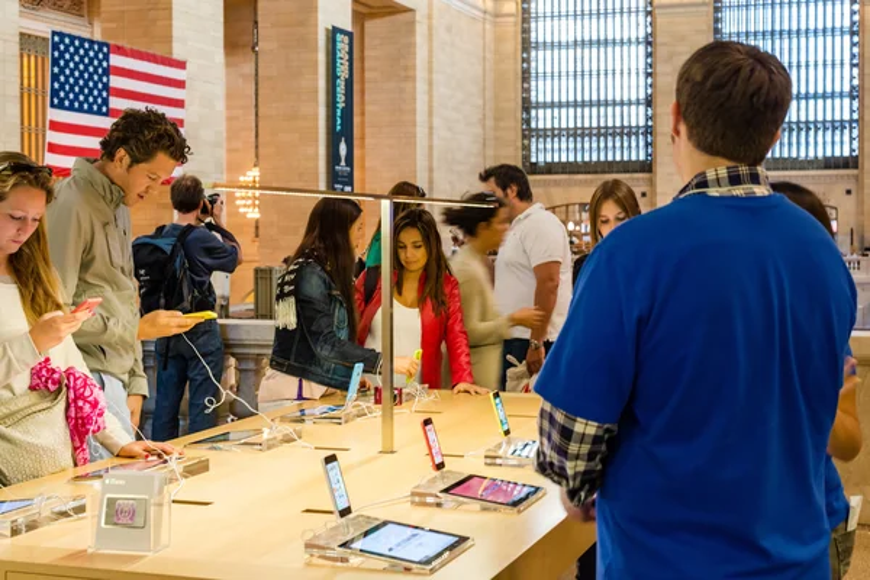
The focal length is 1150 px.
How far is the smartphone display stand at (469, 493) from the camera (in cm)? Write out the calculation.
Edges: (415, 486), (541, 497)
Physical size ≈ 28.5 cm
Size in the image = √((541 − 415)² + (497 − 486)²) = 126 px
Depth = focal length × physical size ÷ size in the image = 1150 × 28.5 ÷ 126 = 260.1 cm
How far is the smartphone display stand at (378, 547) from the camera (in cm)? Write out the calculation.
Edges: (311, 535), (462, 552)
Physical size ≈ 28.2 cm
Size in the image = √((462 − 311)² + (552 − 535)²) = 152 px
Depth = focal length × physical size ÷ size in the image = 1150 × 28.2 ÷ 152 = 213.4 cm
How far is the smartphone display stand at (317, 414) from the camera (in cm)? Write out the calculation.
Edges: (283, 415), (366, 415)
Physical size ≈ 28.1 cm
Size in the image = 366 − 283 = 83 px
Depth = focal length × physical size ÷ size in the image = 1150 × 28.1 ÷ 83 = 389.3 cm
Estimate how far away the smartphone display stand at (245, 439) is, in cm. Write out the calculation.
Edges: (190, 446), (301, 435)
Physical size ≈ 32.5 cm
Size in the image = √((301 − 190)² + (446 − 435)²) = 112 px
Depth = focal length × physical size ÷ size in the image = 1150 × 32.5 ÷ 112 = 333.7 cm
